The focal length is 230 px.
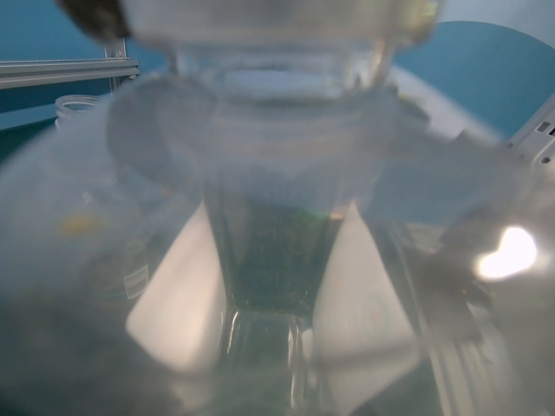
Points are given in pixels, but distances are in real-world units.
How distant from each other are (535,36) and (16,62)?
855mm

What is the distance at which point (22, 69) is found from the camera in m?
0.37

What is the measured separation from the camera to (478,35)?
436 millimetres

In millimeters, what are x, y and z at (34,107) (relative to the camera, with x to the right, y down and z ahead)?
(-448, -173, 407)

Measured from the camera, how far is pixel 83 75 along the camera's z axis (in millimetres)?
467

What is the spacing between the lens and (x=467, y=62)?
0.45 m

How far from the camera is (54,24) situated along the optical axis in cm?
43.0

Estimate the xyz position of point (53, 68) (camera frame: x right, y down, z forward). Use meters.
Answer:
(-0.417, -0.243, 0.416)

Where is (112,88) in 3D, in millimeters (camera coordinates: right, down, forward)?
(-402, -272, 554)

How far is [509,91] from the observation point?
17.54 inches

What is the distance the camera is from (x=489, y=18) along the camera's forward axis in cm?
42.4

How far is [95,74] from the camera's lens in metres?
0.49

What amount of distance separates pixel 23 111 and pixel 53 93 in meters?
0.07

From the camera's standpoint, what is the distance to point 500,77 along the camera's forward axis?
444mm
